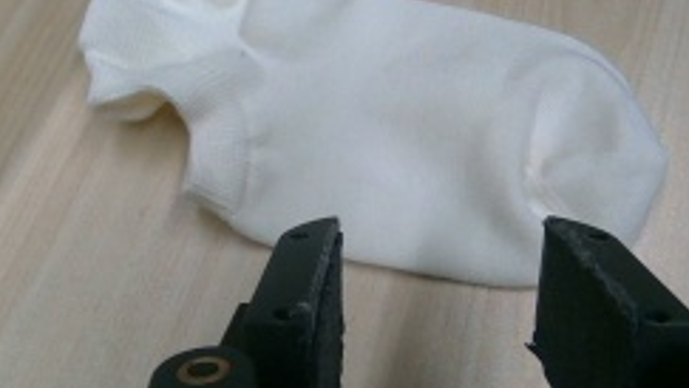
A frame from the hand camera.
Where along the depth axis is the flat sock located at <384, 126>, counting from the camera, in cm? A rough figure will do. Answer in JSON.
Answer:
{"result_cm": 17}
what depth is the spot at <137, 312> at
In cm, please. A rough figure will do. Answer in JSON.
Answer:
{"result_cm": 15}
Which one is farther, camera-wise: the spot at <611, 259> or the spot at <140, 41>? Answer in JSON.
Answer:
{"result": "spot at <140, 41>"}
